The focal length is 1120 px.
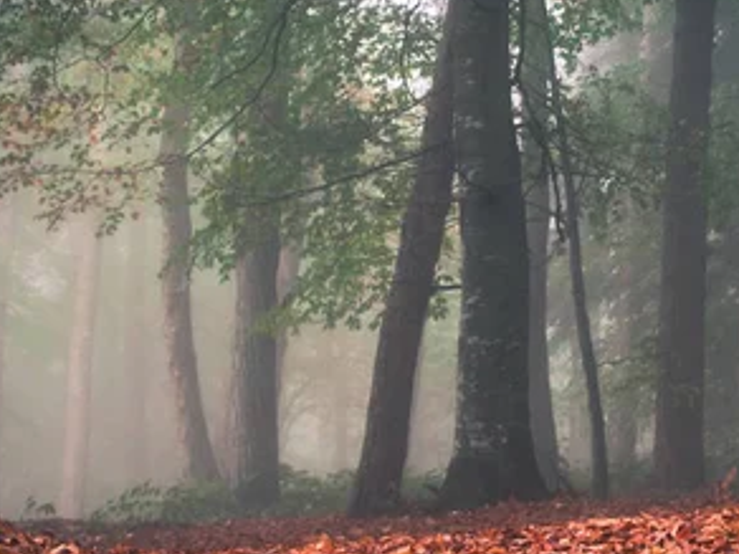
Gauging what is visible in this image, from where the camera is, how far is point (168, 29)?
12.7 metres

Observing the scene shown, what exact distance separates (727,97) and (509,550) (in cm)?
1402

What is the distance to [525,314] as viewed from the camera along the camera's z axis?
31.6ft

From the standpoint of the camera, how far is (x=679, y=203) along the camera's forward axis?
13090 millimetres

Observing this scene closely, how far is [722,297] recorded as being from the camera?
1904cm

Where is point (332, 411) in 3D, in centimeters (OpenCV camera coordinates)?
(-126, 478, 4017)

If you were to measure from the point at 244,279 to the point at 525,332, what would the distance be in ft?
27.0

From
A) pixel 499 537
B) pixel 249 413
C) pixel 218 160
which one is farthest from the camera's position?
pixel 249 413

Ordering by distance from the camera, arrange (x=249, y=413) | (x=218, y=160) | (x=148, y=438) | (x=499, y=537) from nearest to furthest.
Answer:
(x=499, y=537) → (x=218, y=160) → (x=249, y=413) → (x=148, y=438)

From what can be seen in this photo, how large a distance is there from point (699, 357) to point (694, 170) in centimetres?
224

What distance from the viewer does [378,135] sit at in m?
13.0

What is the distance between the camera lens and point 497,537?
613 centimetres

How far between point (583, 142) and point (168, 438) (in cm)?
3026

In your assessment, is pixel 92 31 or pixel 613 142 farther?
pixel 92 31

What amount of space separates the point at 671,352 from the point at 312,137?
487 cm

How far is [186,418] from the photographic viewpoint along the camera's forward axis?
19735 mm

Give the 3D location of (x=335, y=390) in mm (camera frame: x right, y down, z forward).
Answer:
(-1122, 3882, 38420)

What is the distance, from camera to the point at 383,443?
10.7 m

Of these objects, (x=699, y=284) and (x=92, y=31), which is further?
(x=92, y=31)

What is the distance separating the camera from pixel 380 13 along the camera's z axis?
1326cm

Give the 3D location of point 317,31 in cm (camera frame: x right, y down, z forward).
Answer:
(-55, -271, 1272)

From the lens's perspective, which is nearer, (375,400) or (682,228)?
(375,400)

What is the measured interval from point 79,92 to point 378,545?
9.06 m
